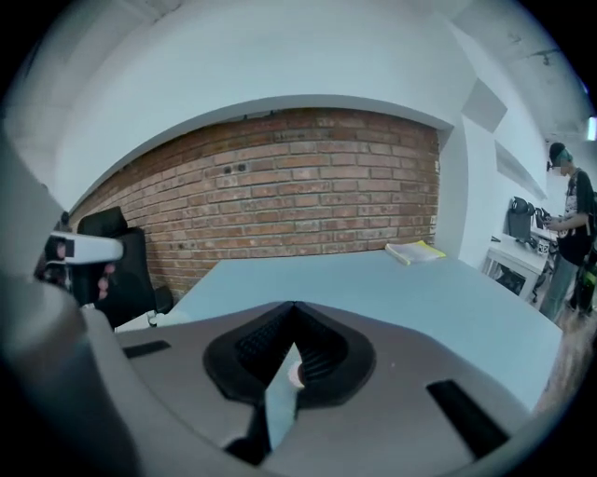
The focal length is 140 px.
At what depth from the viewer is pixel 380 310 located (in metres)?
0.315

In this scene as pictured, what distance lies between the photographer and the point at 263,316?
82 millimetres

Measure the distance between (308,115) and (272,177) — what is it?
32.7 centimetres

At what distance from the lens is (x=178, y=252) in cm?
70.8

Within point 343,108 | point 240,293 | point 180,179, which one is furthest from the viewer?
point 180,179

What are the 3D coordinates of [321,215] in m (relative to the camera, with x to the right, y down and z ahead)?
(0.115, -0.087, 0.639)

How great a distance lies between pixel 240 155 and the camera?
0.567m

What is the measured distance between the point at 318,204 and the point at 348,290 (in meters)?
0.382

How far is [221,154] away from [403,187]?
0.899 m

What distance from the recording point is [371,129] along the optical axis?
520 millimetres

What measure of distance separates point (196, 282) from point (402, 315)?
1029mm

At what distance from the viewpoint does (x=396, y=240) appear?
66.4cm

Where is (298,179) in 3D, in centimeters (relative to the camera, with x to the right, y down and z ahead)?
(0.8, -24.3, 59.7)

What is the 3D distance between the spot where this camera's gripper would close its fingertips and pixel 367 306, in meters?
0.338

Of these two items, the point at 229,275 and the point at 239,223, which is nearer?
the point at 229,275

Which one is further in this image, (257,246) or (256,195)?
(257,246)

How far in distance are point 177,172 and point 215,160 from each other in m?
0.245

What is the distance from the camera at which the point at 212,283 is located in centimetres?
49.3

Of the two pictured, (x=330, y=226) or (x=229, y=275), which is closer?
(x=229, y=275)

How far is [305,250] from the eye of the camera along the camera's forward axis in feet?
2.249

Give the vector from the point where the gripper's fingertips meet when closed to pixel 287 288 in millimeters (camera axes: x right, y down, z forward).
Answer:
(-22, 128, 349)

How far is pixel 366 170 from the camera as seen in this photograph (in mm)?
578

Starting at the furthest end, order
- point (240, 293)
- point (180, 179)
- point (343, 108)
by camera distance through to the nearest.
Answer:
point (180, 179), point (343, 108), point (240, 293)

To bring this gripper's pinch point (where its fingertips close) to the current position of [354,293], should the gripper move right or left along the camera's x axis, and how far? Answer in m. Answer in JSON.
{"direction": "right", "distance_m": 0.185}

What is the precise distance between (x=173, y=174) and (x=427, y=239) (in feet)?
4.896

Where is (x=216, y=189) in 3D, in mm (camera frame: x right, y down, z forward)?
(-381, -217, 611)

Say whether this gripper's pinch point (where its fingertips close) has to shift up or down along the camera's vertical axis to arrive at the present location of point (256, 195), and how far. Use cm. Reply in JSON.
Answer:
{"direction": "up", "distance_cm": 23.3}
